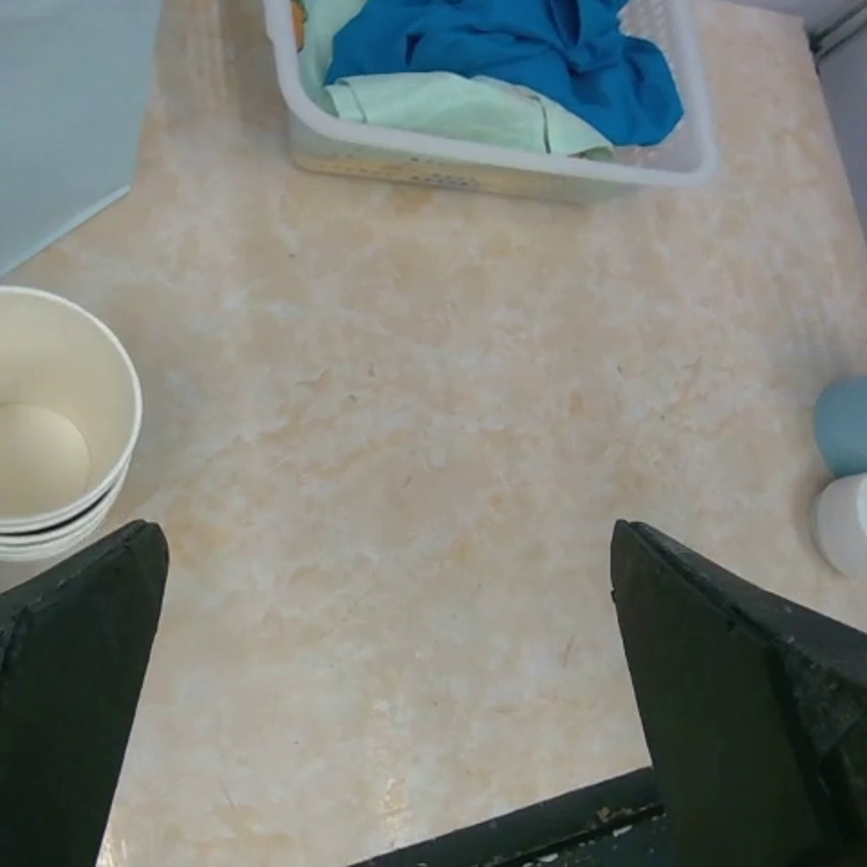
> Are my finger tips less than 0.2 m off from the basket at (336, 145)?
No.
